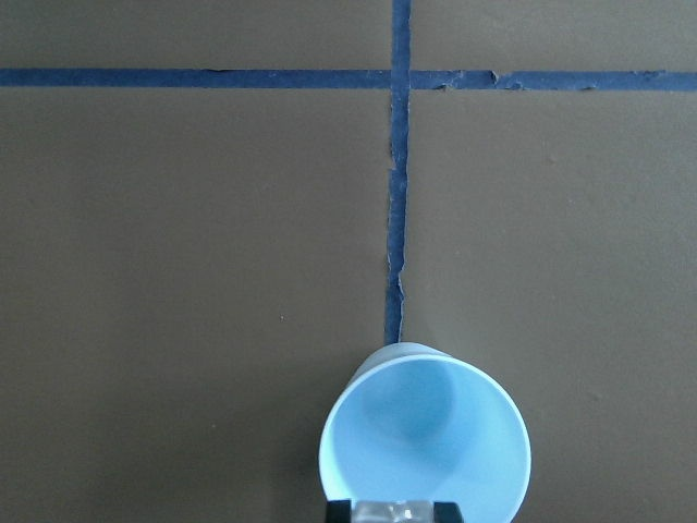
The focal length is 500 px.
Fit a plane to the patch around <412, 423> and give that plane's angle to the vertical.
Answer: 79 deg.
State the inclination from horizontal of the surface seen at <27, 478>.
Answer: 0 deg.
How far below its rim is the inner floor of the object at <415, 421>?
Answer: 75 millimeters.
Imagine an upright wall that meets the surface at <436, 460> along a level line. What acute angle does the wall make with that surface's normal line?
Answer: 73 deg.
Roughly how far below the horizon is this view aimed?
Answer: 87 deg.
